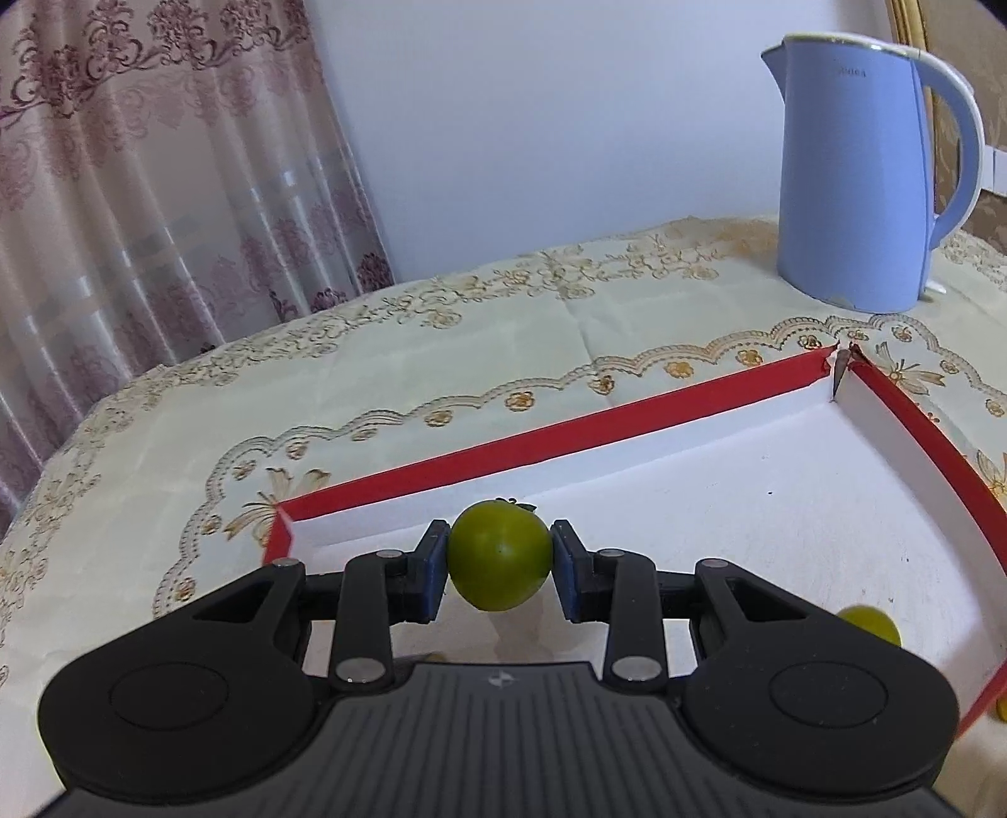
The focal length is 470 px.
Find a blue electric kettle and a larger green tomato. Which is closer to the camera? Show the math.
Blue electric kettle: pixel (861, 228), depth: about 26.2 cm
Larger green tomato: pixel (498, 543), depth: about 12.8 cm
Depths: 12.8 < 26.2
Closer to the camera: larger green tomato
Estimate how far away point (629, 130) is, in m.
0.83
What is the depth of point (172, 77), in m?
0.55
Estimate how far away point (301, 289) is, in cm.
103.6
